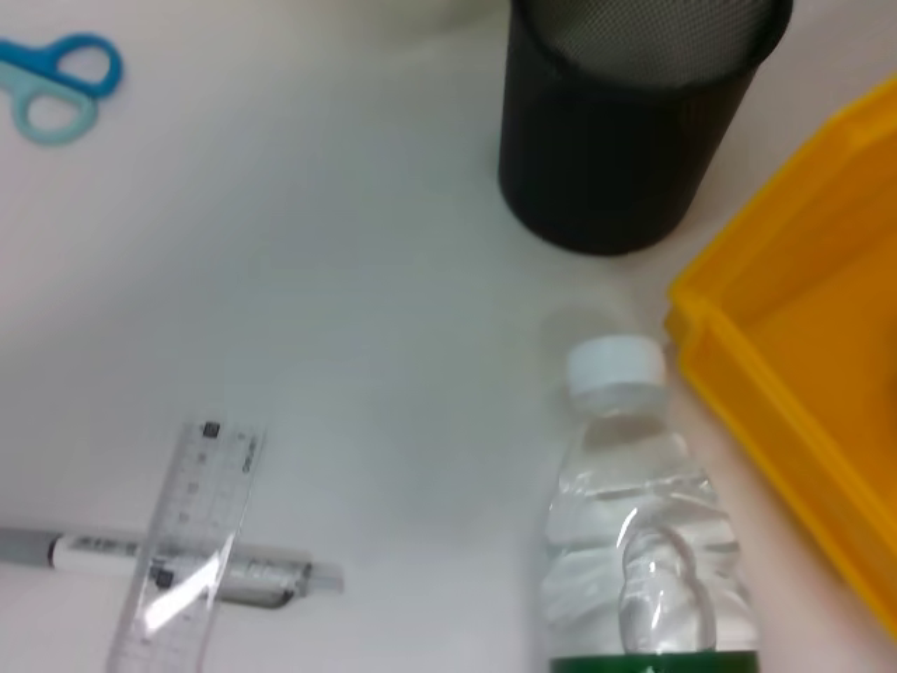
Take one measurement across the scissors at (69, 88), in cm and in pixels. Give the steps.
Real span ~ 4.4 cm
Edge pixels: (11, 94), (117, 84)
Span in pixels = sqrt((117 - 11)**2 + (94 - 84)**2) = 106 px
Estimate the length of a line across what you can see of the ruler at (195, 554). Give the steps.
Real span ~ 2.8 cm
Edge pixels: (146, 540), (226, 563)
Span in pixels = sqrt((226 - 146)**2 + (563 - 540)**2) = 83 px
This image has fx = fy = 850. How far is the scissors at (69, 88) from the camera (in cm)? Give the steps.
Depth = focal length * real span / span in pixels = 850 * 4.4 / 106 = 35.3 cm
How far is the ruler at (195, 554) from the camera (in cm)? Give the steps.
Depth = focal length * real span / span in pixels = 850 * 2.8 / 83 = 28.7 cm
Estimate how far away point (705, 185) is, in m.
0.342
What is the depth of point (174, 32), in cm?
37.1
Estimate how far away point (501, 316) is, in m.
0.320
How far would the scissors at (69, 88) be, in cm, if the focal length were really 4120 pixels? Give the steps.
Depth = focal length * real span / span in pixels = 4120 * 4.4 / 106 = 171.0 cm
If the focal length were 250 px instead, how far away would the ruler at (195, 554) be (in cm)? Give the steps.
Depth = focal length * real span / span in pixels = 250 * 2.8 / 83 = 8.4 cm
